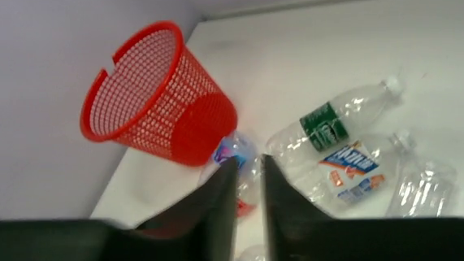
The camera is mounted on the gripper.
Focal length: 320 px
the white cap seen at (394,85) offset from gripper (L/R) ... right by 20.4cm
